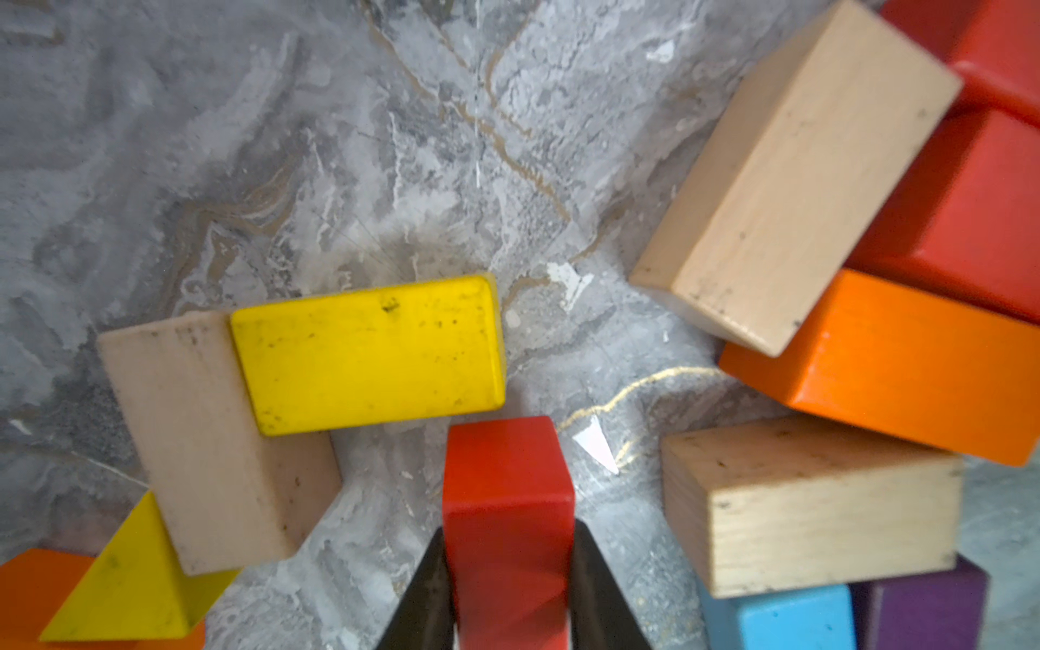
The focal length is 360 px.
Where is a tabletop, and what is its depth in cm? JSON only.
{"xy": [282, 141], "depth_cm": 9.6}
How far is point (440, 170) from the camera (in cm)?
9.8
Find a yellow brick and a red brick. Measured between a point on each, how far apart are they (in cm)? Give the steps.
Yellow brick: pixel (371, 355), depth ≈ 8.0 cm
Red brick: pixel (507, 473), depth ≈ 8.1 cm
Difference across the image ≈ 3.8 cm
Depth difference = 8.1 - 8.0 = 0.1 cm
Straight-line distance = sqrt(difference across the image^2 + depth difference^2) = sqrt(3.8^2 + 0.1^2) = 3.8 cm
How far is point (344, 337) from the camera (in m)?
0.079
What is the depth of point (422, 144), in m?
0.097
